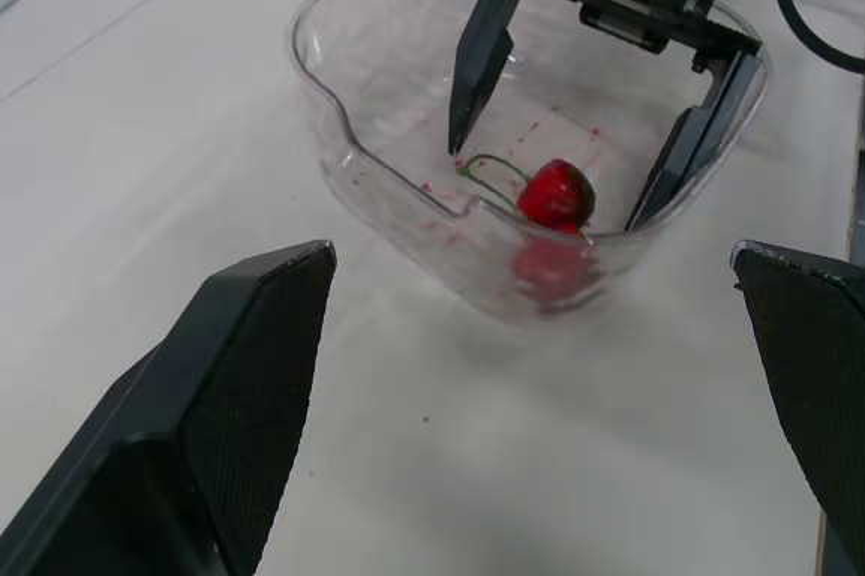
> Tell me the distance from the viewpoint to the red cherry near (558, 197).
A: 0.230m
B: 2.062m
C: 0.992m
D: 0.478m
A
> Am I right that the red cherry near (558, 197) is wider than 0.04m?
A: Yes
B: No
B
